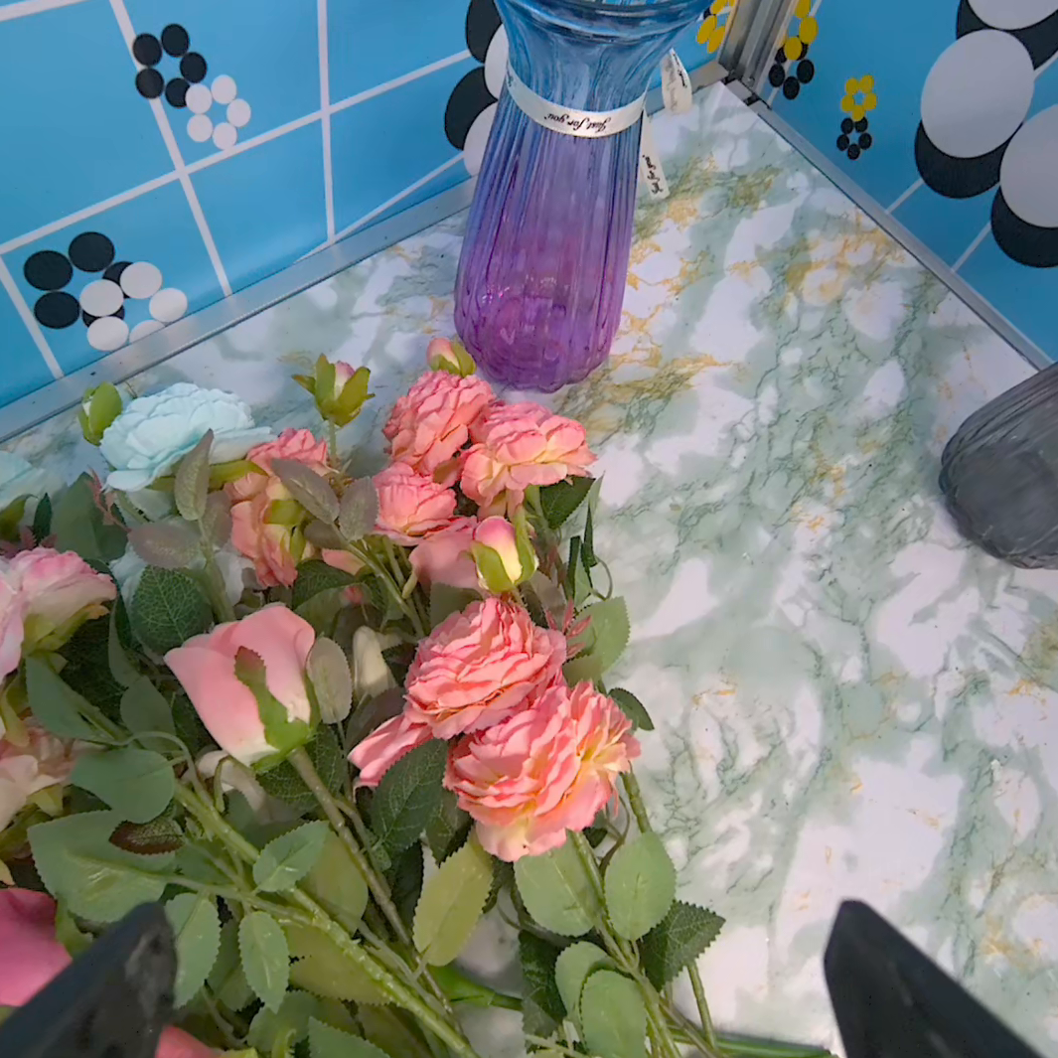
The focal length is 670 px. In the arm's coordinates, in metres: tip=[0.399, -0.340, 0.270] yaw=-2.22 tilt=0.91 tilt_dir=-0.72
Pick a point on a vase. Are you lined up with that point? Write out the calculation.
Vase: at (550, 217)
Where the gripper would land, going straight down: (444, 910)
Gap right in the image ≈ 0.042 m
Gap up in the image ≈ 0.288 m
Image right, in the arm's axes = (cos(yaw), sin(yaw)) = (cos(-2.22), sin(-2.22)) = (-0.605, -0.797)
Image up, in the arm's axes = (-sin(yaw), cos(yaw)) = (0.797, -0.605)
Move = gap right × image right + gap up × image up = 0.042 × (-0.605, -0.797) + 0.288 × (0.797, -0.605) = (0.204, -0.208) m
Goal = tip + move = (0.399, -0.340) + (0.204, -0.208) = (0.603, -0.548) m
Distance to move = √(0.204² + (-0.208)²) = 0.291 m
Lined up (within 0.02 m)? 0.291 ≥ 0.02, so no
